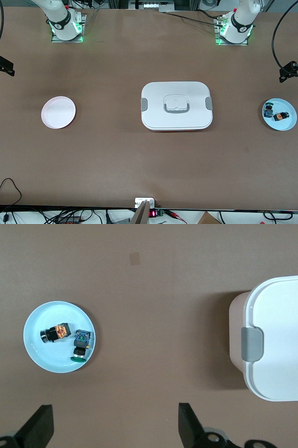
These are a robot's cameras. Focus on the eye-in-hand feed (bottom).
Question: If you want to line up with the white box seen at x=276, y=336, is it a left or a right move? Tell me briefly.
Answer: Should be right.

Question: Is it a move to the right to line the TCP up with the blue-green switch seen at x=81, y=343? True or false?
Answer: False.

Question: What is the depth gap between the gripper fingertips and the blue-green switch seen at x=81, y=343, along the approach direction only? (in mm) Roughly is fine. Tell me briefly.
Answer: 360 mm or so.

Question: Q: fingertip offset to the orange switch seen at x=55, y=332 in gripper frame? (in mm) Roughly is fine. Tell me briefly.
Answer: You'd move 174 mm left, 17 mm up and 362 mm forward.

